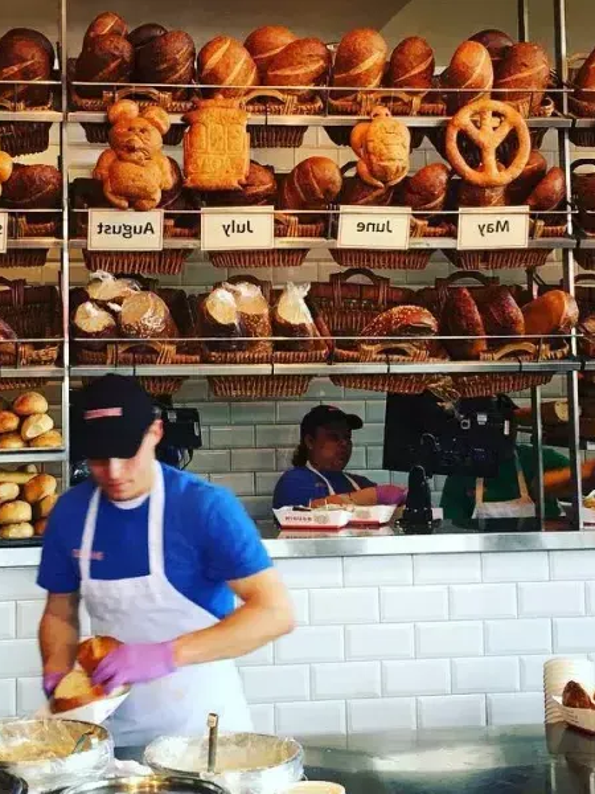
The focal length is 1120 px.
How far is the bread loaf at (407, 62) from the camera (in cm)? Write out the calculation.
Edge pixels: (411, 35), (410, 89)
Physical span: about 18.6 cm
Span in the image = sqrt((411 - 410)^2 + (89 - 35)^2) = 54 px
Distance = focal length * physical span / span in the image = 1120 * 18.6 / 54 = 385.8 cm
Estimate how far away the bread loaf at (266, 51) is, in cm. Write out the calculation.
Edge pixels: (257, 68), (293, 32)
Physical span: about 17.6 cm
Span in the image = sqrt((293 - 257)^2 + (68 - 32)^2) = 51 px
Distance = focal length * physical span / span in the image = 1120 * 17.6 / 51 = 386.5 cm
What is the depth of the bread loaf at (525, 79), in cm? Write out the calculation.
Edge pixels: (526, 41), (526, 117)
Physical span: about 26.3 cm
Span in the image = 117 - 41 = 76 px
Distance = focal length * physical span / span in the image = 1120 * 26.3 / 76 = 387.6 cm
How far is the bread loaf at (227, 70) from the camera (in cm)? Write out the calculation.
Edge pixels: (226, 35), (226, 98)
Physical span: about 20.9 cm
Span in the image = 98 - 35 = 63 px
Distance = focal length * physical span / span in the image = 1120 * 20.9 / 63 = 371.6 cm
